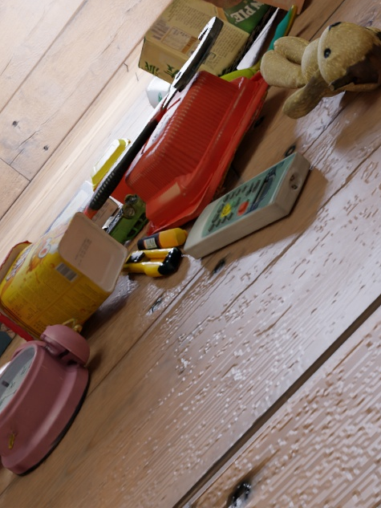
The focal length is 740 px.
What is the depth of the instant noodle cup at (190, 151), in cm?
78.3
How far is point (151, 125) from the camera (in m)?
0.771
